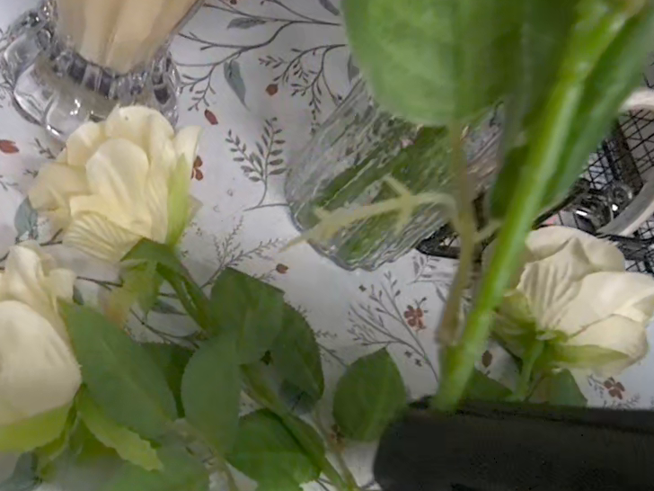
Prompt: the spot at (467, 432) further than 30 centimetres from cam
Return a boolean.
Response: false

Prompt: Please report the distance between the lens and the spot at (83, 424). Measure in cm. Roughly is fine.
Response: 20 centimetres

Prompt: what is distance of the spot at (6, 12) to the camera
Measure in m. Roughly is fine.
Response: 0.30 metres

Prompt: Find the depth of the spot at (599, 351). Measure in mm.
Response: 348 millimetres

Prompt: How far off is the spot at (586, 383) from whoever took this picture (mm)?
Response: 392 millimetres

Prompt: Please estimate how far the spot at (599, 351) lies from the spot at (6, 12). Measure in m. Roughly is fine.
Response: 0.34 metres

